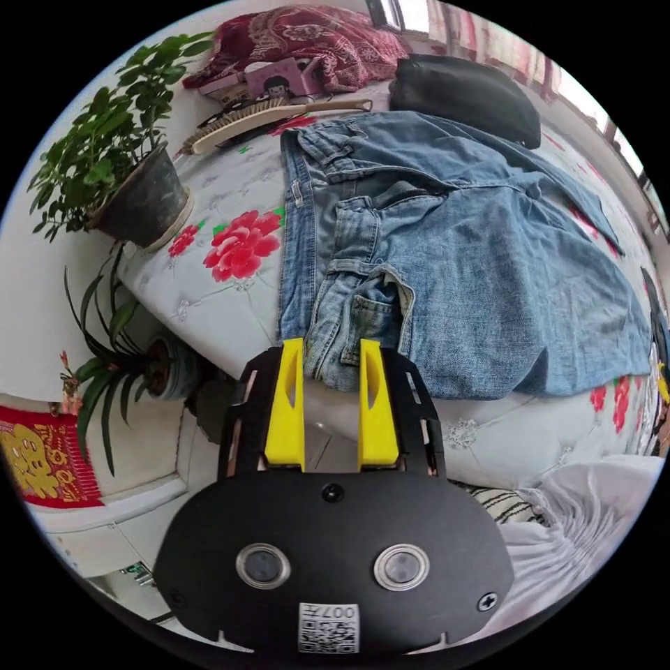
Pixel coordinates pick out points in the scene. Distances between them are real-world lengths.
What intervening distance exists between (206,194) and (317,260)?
1.334ft

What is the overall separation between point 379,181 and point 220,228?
28.7 cm

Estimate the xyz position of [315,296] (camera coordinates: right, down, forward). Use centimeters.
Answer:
(-2.5, -5.1, 21.9)

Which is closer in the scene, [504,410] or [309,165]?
[504,410]

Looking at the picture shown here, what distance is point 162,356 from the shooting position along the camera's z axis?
0.62m

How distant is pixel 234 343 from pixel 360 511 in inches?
9.66

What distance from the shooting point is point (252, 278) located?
252mm

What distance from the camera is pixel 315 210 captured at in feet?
0.84

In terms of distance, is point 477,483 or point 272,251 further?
point 272,251

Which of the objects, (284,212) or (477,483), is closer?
(477,483)

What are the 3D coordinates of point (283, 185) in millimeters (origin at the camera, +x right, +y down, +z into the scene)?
(-100, -287, 288)

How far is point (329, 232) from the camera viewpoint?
24.1cm

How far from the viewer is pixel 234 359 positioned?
236 mm

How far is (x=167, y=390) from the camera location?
25.54 inches

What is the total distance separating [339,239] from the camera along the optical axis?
0.709 ft

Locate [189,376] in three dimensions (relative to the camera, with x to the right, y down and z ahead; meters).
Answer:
(-0.686, 0.162, 0.748)

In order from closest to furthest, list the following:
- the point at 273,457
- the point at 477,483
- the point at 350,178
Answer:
the point at 273,457, the point at 477,483, the point at 350,178

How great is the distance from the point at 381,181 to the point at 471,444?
36.7 cm

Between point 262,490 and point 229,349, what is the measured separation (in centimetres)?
23.2

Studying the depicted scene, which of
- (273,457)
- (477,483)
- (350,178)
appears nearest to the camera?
(273,457)

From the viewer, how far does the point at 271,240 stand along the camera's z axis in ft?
0.87

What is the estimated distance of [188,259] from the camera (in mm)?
289

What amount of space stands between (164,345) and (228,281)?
68.1 cm
